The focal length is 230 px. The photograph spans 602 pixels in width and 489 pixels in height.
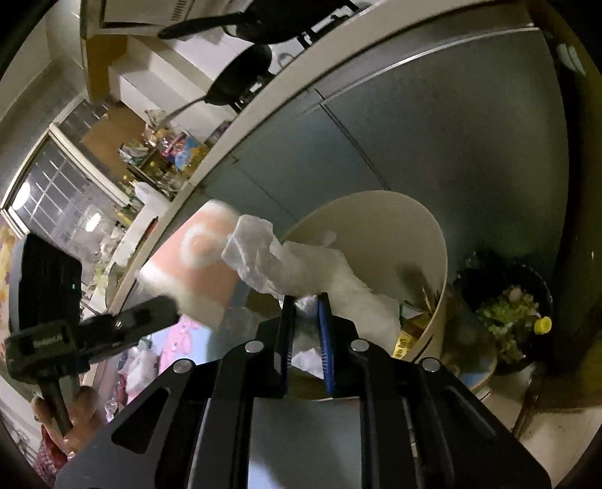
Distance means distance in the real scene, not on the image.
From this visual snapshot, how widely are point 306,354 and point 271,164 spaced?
50.8cm

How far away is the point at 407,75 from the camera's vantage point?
0.692 feet

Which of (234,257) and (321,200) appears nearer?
(234,257)

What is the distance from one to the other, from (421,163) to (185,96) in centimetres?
133.7

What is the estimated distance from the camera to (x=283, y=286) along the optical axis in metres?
0.11

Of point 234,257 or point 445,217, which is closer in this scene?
point 234,257

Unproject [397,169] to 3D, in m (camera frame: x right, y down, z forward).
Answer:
(0.163, -0.132, 0.363)

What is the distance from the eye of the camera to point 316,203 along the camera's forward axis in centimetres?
59.7

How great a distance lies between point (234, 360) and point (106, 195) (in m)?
1.74

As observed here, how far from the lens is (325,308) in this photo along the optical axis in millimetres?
103

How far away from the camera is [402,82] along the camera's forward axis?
8.84 inches

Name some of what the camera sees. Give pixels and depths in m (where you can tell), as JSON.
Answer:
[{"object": "crumpled white tissue", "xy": [297, 267], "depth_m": 0.120}, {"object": "yellow cap", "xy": [543, 325]}, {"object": "cup", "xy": [196, 263]}, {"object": "open beige bin", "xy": [421, 241]}]

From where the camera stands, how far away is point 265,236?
0.12 meters

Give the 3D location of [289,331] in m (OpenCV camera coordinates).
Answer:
(-0.006, 0.036, 0.095)

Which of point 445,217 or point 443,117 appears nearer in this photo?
point 443,117

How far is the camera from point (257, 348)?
0.08 metres

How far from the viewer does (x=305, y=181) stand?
0.53 m

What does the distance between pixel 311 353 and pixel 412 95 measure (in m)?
0.32
